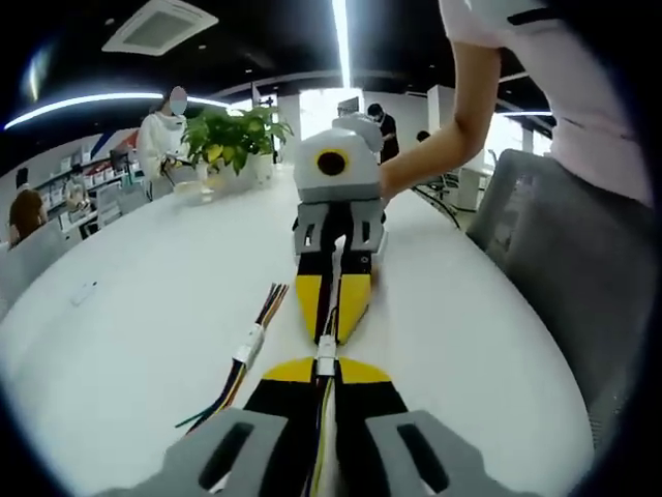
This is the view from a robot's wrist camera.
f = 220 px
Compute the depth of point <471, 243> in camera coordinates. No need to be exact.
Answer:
Approximately 0.28 m
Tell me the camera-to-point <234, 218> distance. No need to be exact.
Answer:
Approximately 0.41 m
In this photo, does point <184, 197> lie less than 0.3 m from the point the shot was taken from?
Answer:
No
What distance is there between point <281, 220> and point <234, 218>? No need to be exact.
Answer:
Approximately 0.11 m
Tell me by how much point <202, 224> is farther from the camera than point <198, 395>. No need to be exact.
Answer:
Approximately 0.30 m
